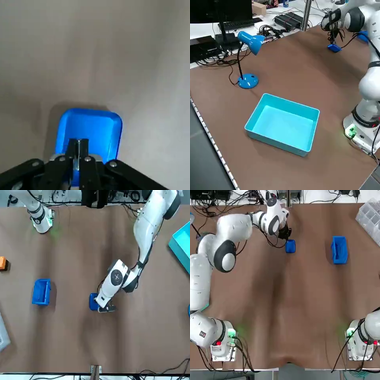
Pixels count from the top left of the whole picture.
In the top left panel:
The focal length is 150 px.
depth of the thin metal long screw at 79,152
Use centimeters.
13 centimeters
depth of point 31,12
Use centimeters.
18 centimeters
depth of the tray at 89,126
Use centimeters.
20 centimeters
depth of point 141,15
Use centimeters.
23 centimeters
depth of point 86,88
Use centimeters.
21 centimeters
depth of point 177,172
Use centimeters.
28 centimeters
